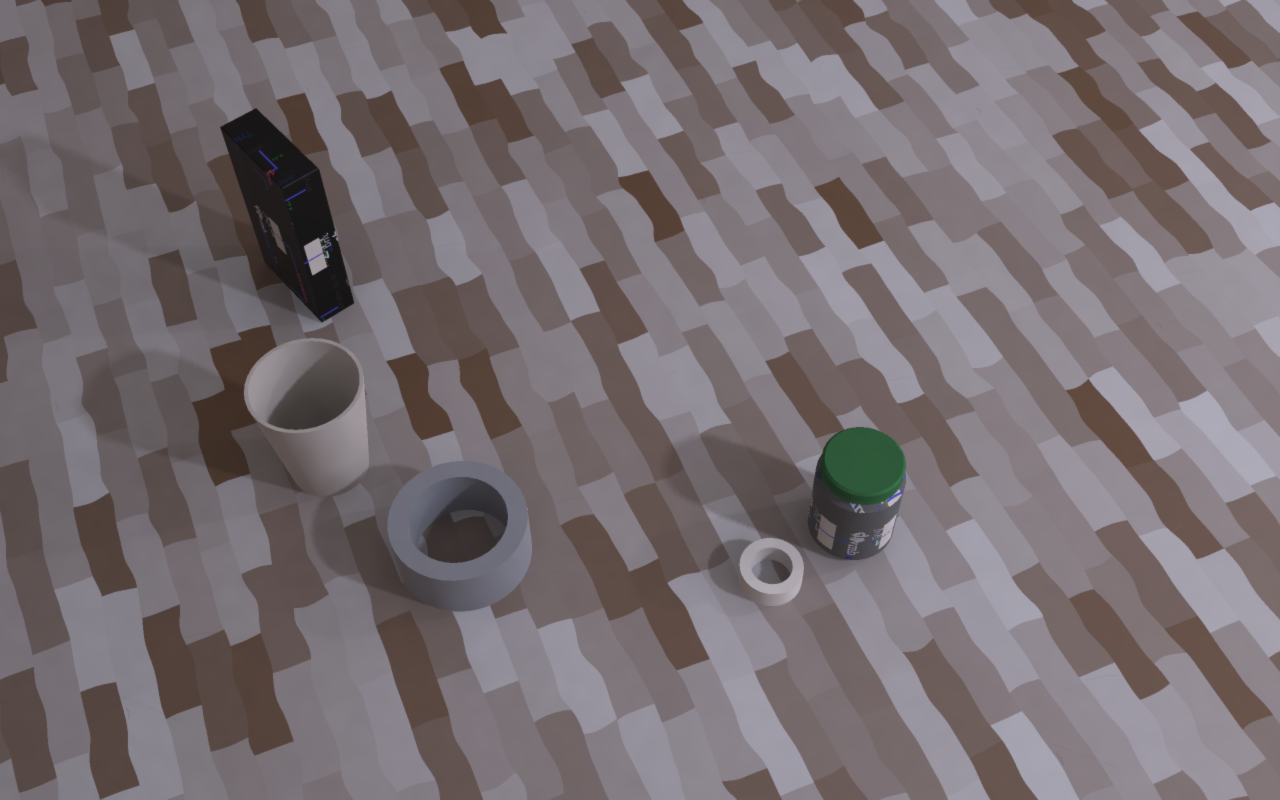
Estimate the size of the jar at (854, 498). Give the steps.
True size ~ 10.5 cm
Endpoints: (840, 557), (872, 429)
Size in the image = sqrt((872 - 840)**2 + (557 - 429)**2) = 132 px
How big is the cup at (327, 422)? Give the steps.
True size ~ 12.4 cm
Endpoints: (278, 346), (363, 477)
Size in the image = sqrt((363 - 278)**2 + (477 - 346)**2) = 156 px
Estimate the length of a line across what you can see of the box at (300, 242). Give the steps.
True size ~ 19.0 cm
Endpoints: (256, 108), (326, 319)
Size in the image = sqrt((326 - 256)**2 + (319 - 108)**2) = 222 px
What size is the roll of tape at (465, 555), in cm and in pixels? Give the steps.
True size ~ 11.5 cm
Endpoints: (443, 463), (479, 608)
Size in the image = sqrt((479 - 443)**2 + (608 - 463)**2) = 149 px
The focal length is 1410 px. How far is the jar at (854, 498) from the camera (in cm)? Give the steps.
Depth = focal length * true size / size in the image = 1410 * 10.5 / 132 = 112.2 cm
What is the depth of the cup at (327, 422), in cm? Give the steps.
Depth = focal length * true size / size in the image = 1410 * 12.4 / 156 = 112.1 cm
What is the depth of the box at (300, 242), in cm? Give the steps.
Depth = focal length * true size / size in the image = 1410 * 19.0 / 222 = 120.7 cm
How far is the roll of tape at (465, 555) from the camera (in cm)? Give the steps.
Depth = focal length * true size / size in the image = 1410 * 11.5 / 149 = 108.8 cm
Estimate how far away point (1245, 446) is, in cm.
116.0
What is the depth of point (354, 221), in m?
1.32
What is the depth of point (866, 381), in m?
1.20
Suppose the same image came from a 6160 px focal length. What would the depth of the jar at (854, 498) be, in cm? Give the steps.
Depth = focal length * true size / size in the image = 6160 * 10.5 / 132 = 490.0 cm
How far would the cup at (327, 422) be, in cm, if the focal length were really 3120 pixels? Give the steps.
Depth = focal length * true size / size in the image = 3120 * 12.4 / 156 = 248.0 cm
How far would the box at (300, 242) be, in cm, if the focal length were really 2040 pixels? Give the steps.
Depth = focal length * true size / size in the image = 2040 * 19.0 / 222 = 174.6 cm
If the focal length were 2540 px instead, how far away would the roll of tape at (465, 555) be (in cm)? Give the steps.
Depth = focal length * true size / size in the image = 2540 * 11.5 / 149 = 196.0 cm
